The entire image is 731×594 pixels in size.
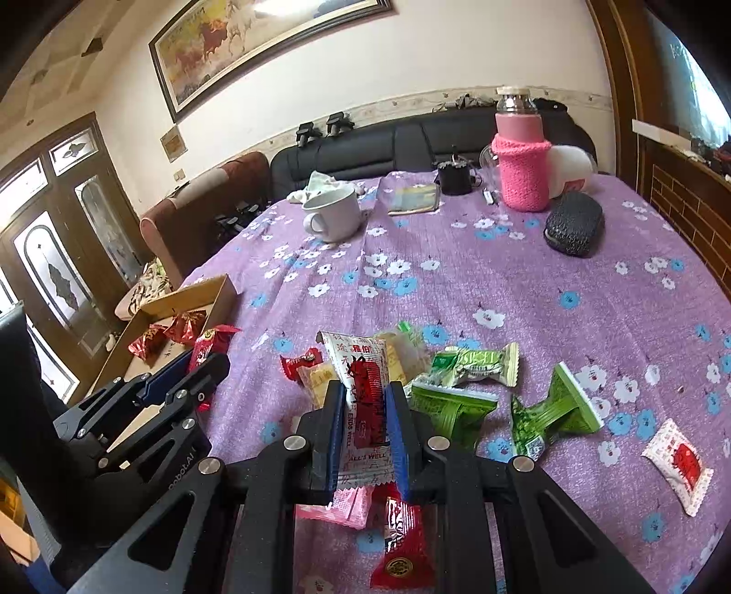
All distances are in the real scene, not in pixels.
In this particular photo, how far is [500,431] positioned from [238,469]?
0.500 feet

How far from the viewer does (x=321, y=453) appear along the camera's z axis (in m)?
0.07

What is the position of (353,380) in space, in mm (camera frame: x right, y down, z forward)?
(-3, 27, 114)

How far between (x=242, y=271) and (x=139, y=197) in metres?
3.25

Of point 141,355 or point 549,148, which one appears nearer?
point 549,148

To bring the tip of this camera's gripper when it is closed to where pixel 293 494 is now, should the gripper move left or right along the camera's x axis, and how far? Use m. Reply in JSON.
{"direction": "left", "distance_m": 0.019}

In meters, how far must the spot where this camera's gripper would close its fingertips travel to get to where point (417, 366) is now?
0.08

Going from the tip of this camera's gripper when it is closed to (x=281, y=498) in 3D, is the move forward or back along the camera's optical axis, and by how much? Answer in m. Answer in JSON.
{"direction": "back", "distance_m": 0.075}

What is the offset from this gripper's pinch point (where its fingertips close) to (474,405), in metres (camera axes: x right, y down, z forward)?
(0.063, 0.014, 0.013)

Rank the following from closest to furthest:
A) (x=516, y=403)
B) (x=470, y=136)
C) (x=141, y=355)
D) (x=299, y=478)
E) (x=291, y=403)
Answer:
(x=299, y=478) → (x=516, y=403) → (x=291, y=403) → (x=141, y=355) → (x=470, y=136)

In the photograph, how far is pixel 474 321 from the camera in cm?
22.4

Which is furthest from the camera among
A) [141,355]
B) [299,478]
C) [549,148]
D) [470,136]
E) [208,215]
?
[208,215]

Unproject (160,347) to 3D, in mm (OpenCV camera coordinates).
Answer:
(-289, 46, 328)

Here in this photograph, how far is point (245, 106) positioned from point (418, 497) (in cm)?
221.2

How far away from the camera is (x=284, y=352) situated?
262 millimetres

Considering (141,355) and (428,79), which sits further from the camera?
(428,79)

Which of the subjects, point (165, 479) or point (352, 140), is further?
point (352, 140)

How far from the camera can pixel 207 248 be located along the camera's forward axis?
134.4cm

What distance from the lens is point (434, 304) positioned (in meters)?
0.25

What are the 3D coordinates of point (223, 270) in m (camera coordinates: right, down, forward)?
(-0.251, -0.082, 0.466)

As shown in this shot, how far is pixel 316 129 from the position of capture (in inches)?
57.10

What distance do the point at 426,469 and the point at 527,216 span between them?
385 mm

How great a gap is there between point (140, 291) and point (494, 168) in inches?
99.26

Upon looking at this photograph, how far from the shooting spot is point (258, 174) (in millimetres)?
1596

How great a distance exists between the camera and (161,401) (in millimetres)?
142

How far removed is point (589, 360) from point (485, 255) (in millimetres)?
166

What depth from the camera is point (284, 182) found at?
1.53 meters
